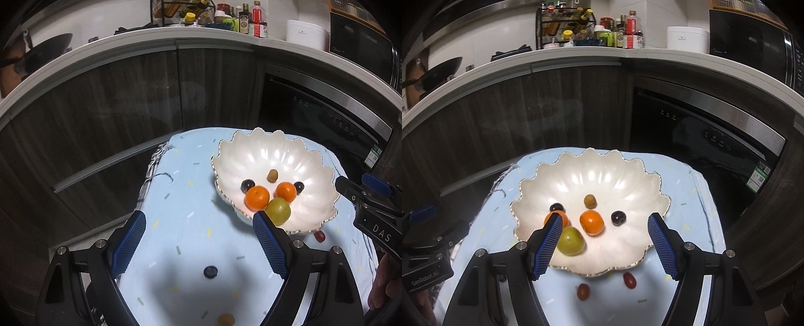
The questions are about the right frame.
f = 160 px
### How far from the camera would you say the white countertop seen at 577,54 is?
Around 412 mm.

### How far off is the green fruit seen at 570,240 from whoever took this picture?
Around 214 mm.

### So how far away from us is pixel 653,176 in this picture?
Around 303 mm.

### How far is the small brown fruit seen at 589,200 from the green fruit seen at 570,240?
Around 102 mm.

